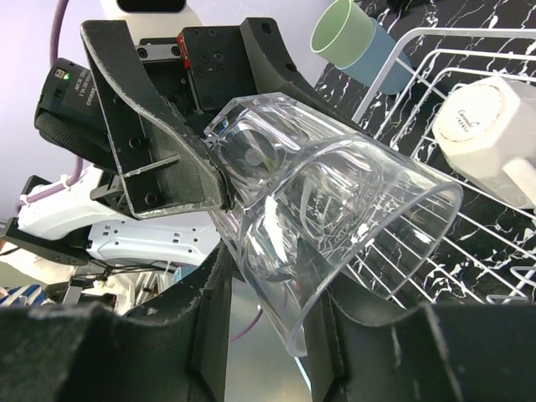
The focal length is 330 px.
Sideways move to line up with the rack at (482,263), please. No need to be exact.

I'd say 217 mm to the right.

Looking at the image, how far left or right of the fingertips is the blue cup at (363,70)? No need to be exact.

Roughly 134 mm to the right for the blue cup at (363,70).

How deep is the pale green cup at (343,33) relative to the fingertips, in the gripper's pointing direction? No need to be exact.

About 352 mm along the axis.

How big is the sideways gap from the hand to the pale green cup at (343,33), and which way? No need to be exact.

About 95 mm to the right.

